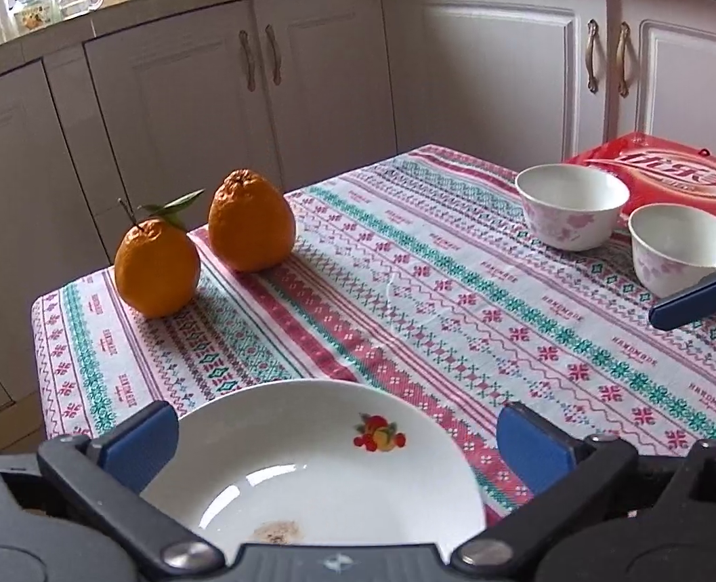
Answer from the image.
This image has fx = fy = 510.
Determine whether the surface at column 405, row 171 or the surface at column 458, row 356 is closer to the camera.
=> The surface at column 458, row 356.
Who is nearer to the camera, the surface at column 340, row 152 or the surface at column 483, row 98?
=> The surface at column 483, row 98.
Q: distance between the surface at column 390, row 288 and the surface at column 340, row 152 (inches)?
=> ~37.1 inches.
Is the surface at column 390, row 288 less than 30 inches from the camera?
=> Yes.
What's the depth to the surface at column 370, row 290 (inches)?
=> ~16.8 inches.
